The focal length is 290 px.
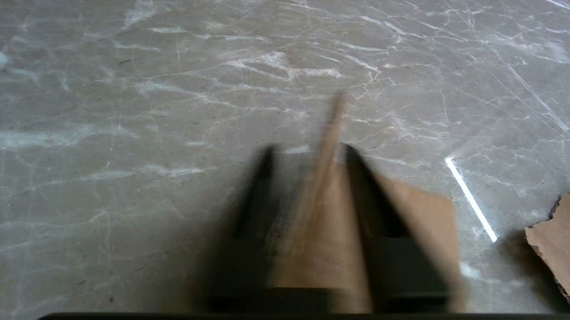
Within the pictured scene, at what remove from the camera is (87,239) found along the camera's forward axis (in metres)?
0.12

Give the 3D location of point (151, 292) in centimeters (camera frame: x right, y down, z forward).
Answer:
(-5.4, 5.3, 11.8)

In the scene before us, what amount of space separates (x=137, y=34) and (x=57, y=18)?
48 mm

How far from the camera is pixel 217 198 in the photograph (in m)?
0.14

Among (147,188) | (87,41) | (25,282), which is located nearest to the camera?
(25,282)

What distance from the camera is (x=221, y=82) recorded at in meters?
0.18

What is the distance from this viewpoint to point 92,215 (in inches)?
5.04

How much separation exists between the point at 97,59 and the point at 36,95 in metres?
0.04

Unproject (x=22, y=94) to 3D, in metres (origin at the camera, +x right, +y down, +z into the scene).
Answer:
(-0.135, -0.036, 0.150)

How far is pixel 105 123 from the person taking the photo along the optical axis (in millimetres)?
153

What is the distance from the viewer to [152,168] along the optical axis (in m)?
0.15

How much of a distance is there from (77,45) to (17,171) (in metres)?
0.09

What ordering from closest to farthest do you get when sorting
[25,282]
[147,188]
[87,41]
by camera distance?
[25,282], [147,188], [87,41]

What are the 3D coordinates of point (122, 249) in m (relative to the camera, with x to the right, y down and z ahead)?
(-0.069, 0.037, 0.124)

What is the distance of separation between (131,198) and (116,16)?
0.460 feet

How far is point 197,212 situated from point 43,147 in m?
0.08

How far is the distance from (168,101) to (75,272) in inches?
3.87

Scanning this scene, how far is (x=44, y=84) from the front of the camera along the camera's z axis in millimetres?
156

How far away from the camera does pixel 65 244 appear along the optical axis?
0.12 m

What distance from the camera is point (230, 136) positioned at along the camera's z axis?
0.16 metres

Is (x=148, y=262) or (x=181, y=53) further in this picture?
(x=181, y=53)

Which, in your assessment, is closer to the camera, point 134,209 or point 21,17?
point 134,209
